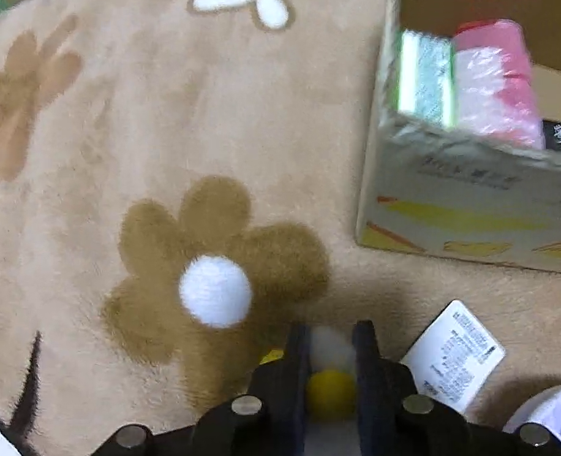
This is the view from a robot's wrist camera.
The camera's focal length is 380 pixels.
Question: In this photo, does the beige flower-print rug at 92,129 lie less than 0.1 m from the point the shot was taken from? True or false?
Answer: False

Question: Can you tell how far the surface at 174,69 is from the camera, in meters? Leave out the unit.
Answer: 0.221

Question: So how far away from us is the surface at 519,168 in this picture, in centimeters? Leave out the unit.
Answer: 7.2

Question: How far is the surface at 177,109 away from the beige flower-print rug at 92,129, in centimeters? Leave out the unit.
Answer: 6.0

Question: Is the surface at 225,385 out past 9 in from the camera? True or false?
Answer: False

